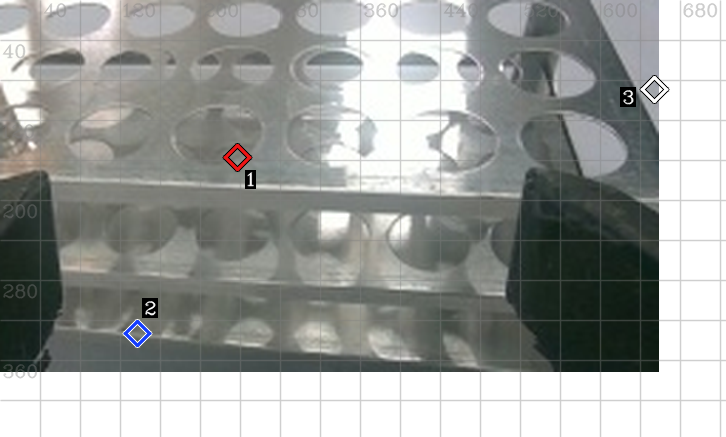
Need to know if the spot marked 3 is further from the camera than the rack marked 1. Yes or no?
yes
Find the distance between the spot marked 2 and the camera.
Somewhere near 15.1 cm.
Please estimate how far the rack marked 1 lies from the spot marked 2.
Around 5.8 cm.
